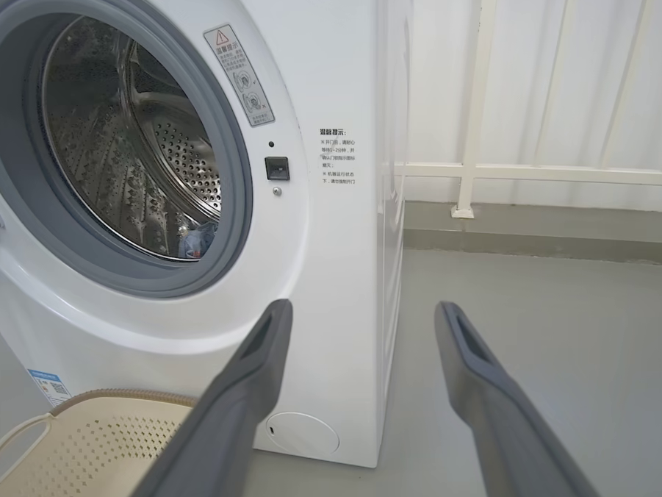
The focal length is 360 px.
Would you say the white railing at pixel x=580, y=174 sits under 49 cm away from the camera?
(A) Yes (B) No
(B)
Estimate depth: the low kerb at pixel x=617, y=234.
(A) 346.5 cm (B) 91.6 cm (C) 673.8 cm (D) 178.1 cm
(B)
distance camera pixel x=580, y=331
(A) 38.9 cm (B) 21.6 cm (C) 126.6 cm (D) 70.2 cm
(D)
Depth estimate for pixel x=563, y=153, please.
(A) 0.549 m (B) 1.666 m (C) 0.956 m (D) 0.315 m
(C)
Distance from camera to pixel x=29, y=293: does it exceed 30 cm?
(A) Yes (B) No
(A)
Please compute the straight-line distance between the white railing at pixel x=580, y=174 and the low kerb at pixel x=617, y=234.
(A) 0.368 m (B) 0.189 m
(B)
